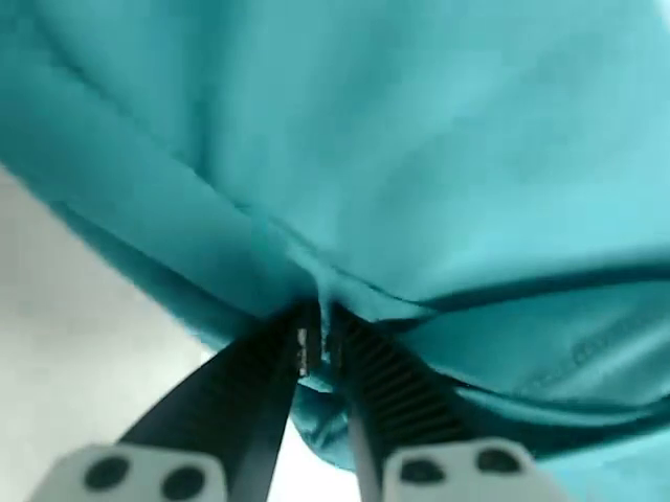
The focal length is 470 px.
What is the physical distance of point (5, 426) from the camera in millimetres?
151

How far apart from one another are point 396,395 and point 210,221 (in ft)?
0.22

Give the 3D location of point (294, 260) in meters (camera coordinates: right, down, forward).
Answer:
(-0.014, 0.003, 0.131)

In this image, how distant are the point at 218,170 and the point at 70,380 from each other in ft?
0.26

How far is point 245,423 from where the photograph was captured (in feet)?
0.28

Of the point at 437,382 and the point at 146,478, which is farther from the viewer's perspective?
the point at 437,382

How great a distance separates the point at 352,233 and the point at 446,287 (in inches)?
1.19

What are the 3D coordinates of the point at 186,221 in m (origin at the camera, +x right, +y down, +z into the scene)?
(-0.043, -0.008, 0.128)

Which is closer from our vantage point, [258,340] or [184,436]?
[184,436]

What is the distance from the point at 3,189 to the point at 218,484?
0.312 ft

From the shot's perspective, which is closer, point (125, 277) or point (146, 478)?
point (146, 478)

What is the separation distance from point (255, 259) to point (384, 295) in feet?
0.12

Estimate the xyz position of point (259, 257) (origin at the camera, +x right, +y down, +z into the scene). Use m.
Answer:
(-0.024, 0.002, 0.132)

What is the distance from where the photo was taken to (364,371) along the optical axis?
105 millimetres

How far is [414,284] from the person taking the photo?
0.430ft

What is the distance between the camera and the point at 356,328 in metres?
0.12

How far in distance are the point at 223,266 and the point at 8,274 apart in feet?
0.18

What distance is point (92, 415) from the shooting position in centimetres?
14.7

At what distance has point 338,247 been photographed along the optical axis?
5.08 inches

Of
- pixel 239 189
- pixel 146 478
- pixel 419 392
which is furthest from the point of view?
pixel 239 189

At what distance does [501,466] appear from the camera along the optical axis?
0.07 meters

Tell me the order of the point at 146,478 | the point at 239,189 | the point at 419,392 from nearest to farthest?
the point at 146,478 → the point at 419,392 → the point at 239,189

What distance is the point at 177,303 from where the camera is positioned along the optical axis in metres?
0.13
